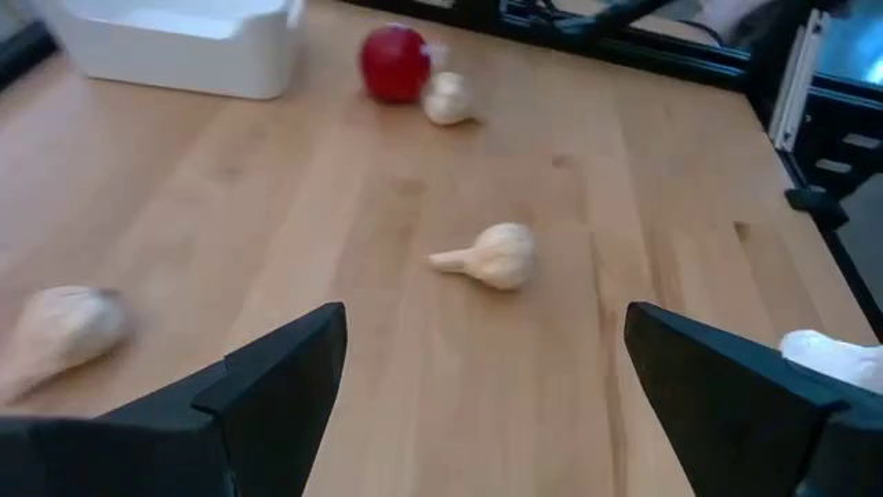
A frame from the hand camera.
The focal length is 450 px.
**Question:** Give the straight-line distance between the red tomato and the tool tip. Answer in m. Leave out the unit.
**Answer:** 0.352

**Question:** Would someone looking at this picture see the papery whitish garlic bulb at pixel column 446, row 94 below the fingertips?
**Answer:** no

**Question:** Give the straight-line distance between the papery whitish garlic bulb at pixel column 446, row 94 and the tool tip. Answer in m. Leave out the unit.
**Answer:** 0.331

